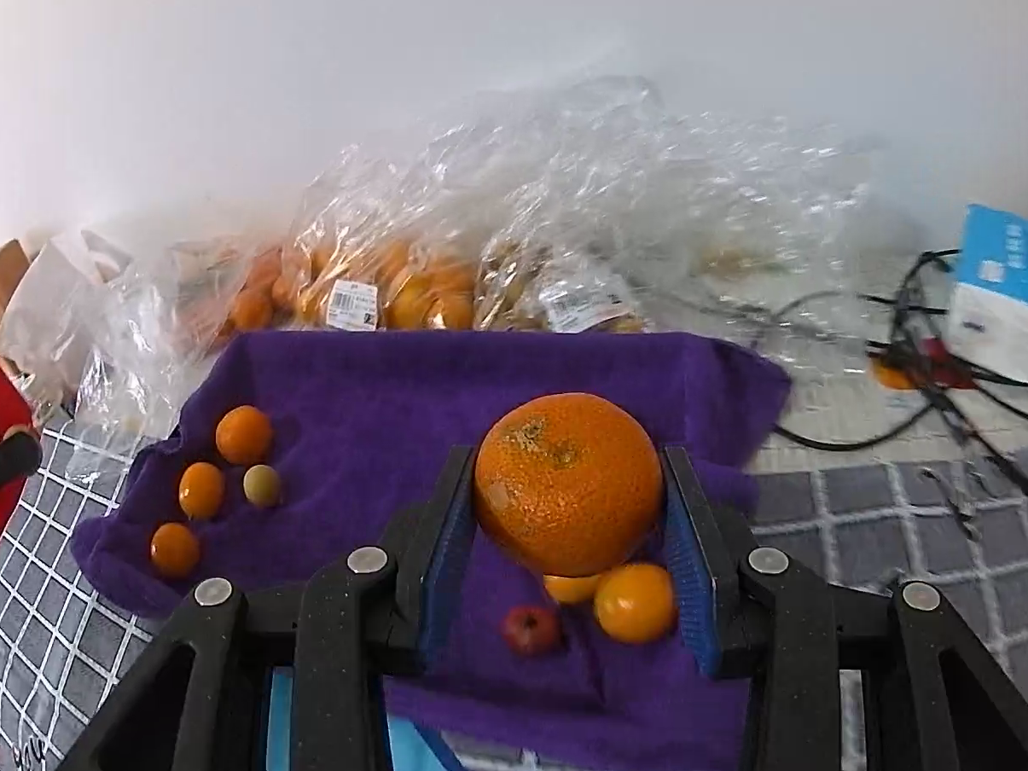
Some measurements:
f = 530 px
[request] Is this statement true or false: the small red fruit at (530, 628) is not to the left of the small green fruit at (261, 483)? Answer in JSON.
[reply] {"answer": "true"}
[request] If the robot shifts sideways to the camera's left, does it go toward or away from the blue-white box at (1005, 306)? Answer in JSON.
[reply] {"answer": "away from"}
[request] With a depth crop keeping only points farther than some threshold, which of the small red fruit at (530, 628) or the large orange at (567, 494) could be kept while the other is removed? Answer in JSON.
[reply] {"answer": "the small red fruit"}
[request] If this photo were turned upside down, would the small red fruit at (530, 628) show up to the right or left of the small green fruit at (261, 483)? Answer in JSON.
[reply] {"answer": "left"}
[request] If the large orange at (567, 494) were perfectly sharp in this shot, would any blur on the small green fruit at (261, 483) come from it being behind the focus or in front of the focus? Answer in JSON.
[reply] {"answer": "behind the focus"}
